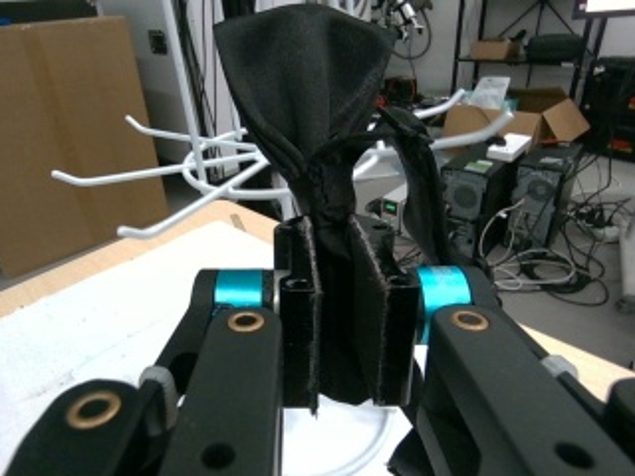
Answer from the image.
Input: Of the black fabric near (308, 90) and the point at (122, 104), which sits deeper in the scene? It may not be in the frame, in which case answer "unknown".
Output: the point at (122, 104)
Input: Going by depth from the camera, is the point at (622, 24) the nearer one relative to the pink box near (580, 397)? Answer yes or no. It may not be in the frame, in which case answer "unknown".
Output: unknown
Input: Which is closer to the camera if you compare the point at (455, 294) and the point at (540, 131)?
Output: the point at (455, 294)
